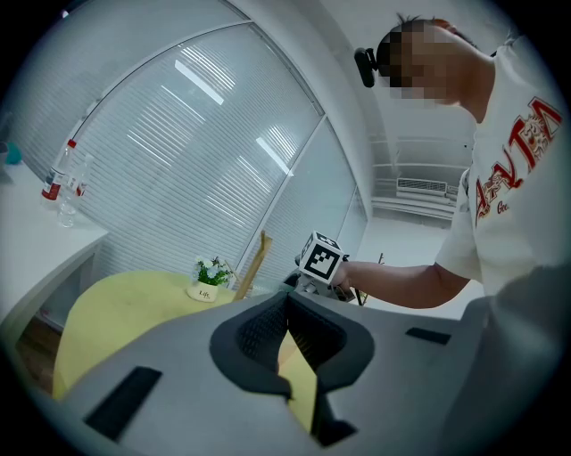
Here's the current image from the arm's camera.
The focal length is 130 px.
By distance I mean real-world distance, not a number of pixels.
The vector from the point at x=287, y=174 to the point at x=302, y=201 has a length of 26.2cm.
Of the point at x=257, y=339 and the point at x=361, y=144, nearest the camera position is the point at x=257, y=339.
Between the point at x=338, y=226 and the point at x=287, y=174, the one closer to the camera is the point at x=287, y=174.
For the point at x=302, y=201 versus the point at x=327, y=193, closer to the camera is the point at x=302, y=201.
